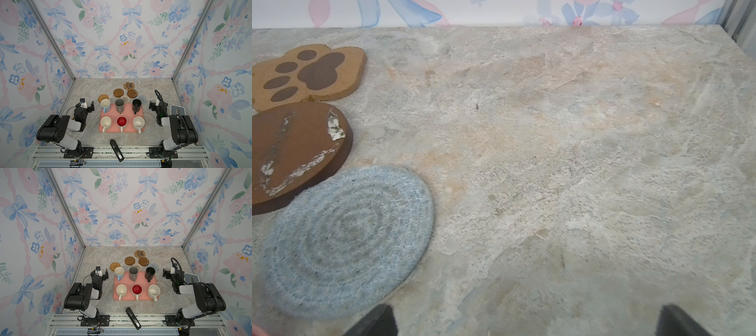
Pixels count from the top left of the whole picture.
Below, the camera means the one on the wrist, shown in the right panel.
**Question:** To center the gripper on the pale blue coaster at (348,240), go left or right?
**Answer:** Left.

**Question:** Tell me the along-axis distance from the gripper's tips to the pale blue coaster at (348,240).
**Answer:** 3.1 in.

